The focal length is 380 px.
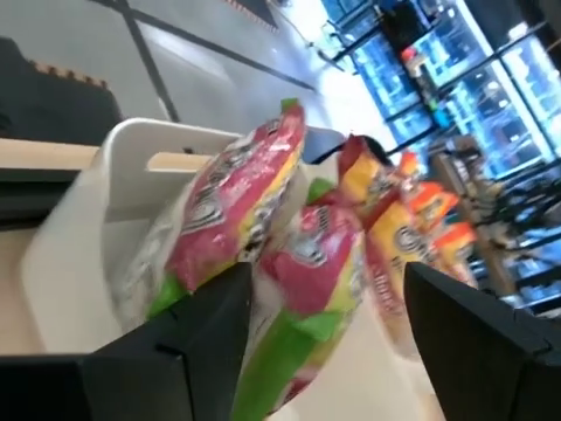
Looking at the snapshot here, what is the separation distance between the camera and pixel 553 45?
307.5 cm

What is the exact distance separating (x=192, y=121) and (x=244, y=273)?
1800 millimetres

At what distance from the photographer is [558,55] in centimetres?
306.4

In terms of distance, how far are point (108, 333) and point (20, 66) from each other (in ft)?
1.901

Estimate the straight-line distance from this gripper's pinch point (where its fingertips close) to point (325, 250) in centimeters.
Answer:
1.0

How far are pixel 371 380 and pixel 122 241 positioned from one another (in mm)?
169

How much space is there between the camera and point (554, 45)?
3.071 meters

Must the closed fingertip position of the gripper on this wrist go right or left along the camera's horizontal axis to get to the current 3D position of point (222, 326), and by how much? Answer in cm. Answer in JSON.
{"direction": "left", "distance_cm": 2.6}

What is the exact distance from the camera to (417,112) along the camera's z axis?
12.285 ft

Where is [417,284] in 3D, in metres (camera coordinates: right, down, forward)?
(0.035, 0.019, 0.095)

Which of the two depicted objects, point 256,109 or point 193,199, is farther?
point 256,109

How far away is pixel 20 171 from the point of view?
15.5 cm

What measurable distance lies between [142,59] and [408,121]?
2837mm

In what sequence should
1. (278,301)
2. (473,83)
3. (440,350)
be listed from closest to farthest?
(440,350), (278,301), (473,83)

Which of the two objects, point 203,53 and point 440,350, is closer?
point 440,350

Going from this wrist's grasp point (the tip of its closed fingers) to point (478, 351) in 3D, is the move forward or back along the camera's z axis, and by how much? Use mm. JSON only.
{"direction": "back", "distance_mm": 39}

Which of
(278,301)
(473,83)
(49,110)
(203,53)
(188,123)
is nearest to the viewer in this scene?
(278,301)

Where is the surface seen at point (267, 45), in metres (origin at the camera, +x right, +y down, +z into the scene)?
(-0.108, -1.356, 3.117)

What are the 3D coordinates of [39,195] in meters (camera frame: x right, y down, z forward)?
(-0.099, -0.006, 0.158)

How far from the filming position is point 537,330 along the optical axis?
0.064 meters

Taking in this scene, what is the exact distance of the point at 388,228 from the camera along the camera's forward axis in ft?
1.004

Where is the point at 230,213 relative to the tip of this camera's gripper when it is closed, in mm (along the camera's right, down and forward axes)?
(-30, -19, 13)

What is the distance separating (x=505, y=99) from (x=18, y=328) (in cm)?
395.0

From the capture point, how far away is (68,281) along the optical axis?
0.137m

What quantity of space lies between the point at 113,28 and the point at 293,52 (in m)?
2.212

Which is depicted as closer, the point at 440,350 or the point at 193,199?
the point at 440,350

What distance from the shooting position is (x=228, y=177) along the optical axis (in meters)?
0.133
